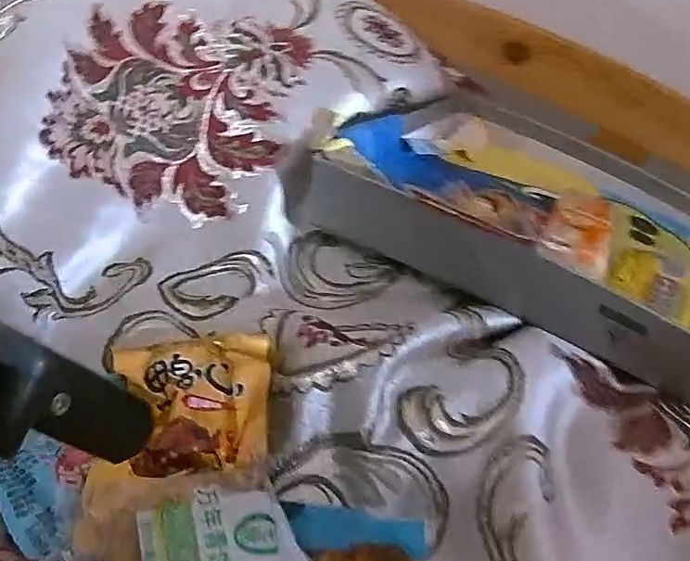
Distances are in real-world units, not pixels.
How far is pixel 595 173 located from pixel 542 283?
0.246m

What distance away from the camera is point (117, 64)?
37.7 centimetres

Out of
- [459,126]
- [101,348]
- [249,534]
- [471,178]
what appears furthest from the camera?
[459,126]

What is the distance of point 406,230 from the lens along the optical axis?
1.101 ft

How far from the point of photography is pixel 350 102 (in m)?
0.428

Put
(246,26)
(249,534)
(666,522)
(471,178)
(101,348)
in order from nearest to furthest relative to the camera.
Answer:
1. (249,534)
2. (666,522)
3. (101,348)
4. (246,26)
5. (471,178)

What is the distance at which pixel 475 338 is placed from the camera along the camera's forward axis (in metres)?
0.302

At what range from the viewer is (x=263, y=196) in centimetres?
36.1

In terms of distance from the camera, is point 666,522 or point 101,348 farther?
point 101,348

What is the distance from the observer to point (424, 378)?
26.6cm

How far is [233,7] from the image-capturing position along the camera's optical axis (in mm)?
434

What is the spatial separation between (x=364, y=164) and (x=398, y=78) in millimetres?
161

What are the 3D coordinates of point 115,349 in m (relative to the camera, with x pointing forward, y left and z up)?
(0.267, 0.092, -0.026)

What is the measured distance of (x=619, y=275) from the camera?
0.342 m

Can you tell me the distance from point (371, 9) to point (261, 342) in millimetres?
332

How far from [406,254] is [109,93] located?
7.36 inches

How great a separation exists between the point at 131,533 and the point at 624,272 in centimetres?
27.9

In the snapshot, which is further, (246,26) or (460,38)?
(460,38)

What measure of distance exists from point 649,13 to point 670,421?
423 millimetres

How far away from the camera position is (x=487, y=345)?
302 mm

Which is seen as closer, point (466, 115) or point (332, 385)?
point (332, 385)

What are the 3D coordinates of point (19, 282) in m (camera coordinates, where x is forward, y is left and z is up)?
(0.260, 0.130, 0.003)

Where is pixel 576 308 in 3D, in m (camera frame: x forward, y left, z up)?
(0.302, -0.104, -0.010)
